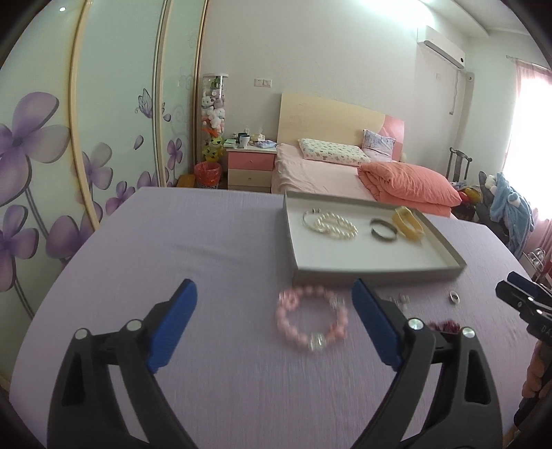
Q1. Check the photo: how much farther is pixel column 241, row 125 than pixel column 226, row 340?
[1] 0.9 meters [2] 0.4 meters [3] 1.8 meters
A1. 3

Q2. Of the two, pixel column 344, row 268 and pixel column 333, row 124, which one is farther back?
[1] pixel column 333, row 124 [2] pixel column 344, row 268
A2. 1

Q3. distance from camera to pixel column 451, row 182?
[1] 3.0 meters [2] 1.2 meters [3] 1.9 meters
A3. 3

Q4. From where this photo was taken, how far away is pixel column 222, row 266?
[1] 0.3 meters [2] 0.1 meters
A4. 1

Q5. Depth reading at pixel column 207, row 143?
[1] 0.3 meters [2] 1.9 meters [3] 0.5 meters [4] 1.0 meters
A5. 2

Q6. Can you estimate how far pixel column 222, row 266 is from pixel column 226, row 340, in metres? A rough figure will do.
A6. 0.1 meters

